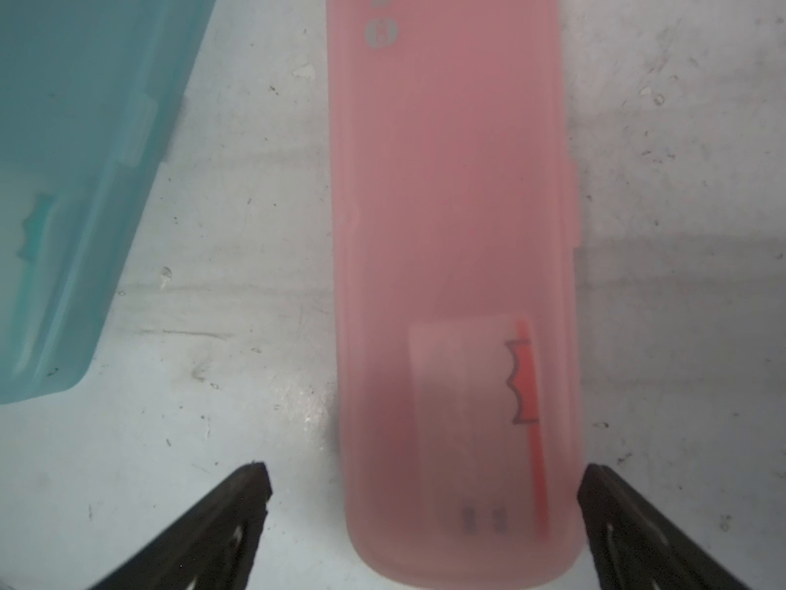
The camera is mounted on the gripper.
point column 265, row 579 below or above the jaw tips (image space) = below
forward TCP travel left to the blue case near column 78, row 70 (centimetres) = 8
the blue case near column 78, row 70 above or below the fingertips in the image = above
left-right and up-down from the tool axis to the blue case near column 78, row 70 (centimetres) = left by 13 and up by 10
